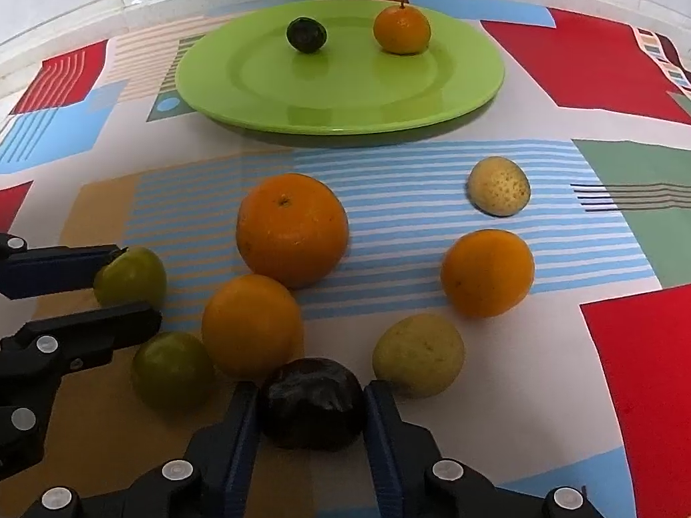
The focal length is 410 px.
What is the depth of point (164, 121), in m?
0.241
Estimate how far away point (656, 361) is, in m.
0.124
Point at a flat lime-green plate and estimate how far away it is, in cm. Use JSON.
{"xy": [452, 97], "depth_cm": 20.4}
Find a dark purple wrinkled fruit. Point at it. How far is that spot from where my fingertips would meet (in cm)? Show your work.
Where the fingertips would meet: pixel (314, 395), depth ≈ 12.9 cm
Dark purple wrinkled fruit: pixel (314, 404), depth ≈ 10.5 cm
Ahead = object depth − fingertip depth = 10.5 − 12.9 = -2.4 cm
Right of the fingertips ≈ 0.0 cm
Down from the fingertips ≈ -0.4 cm
Distance = √(ahead² + right² + down²) = √((-2.4)² + 0.0² + (-0.4)²) = 2.4 cm
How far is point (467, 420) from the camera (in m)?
0.124
